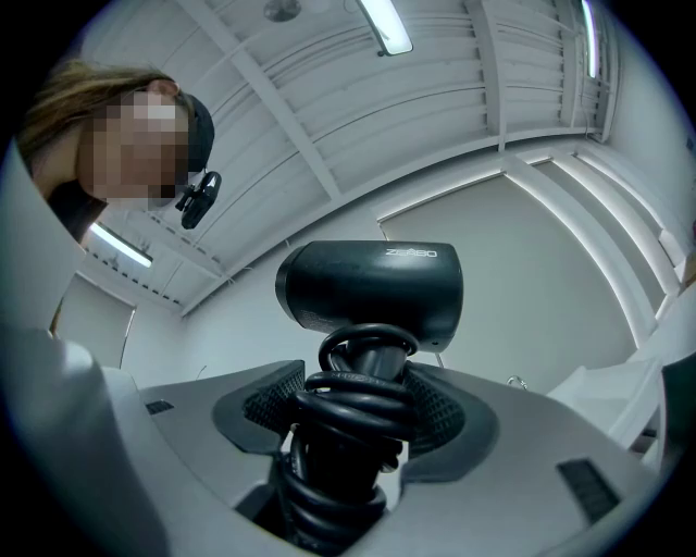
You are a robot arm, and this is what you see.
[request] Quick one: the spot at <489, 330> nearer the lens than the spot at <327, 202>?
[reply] Yes
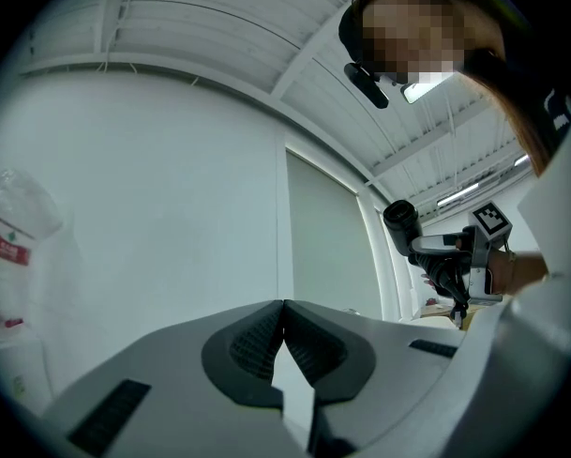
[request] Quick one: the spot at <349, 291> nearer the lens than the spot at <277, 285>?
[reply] No
